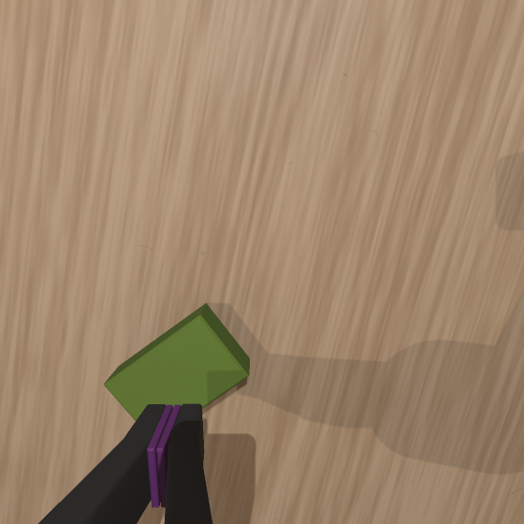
how much to move the arm left or right and up or down so it lines up with the surface at (196, 199)
(in m)
=> right: 0.001 m and up: 0.085 m
Determine whether the surface at (41, 66) is positioned to the right of the gripper in the frame. (Y/N)
=> N
Calculate the tool-frame translation, excluding approach, that aligns the gripper with the surface at (135, 305). (in m)
=> left: 0.031 m and up: 0.032 m
What is the fingertip distance to the block (m)?
=> approx. 0.033 m
How far from the camera would you say the surface at (41, 66) is (m)?
=> approx. 0.165 m
Could you estimate how far the surface at (135, 305) is from the camera (m)?
=> approx. 0.184 m
How much farther forward along the gripper's pointing direction is the surface at (196, 199) than the fingertips (m)?
=> approx. 0.054 m
Is it an upward or downward move in the gripper's image to point at the surface at (41, 66)?
=> up
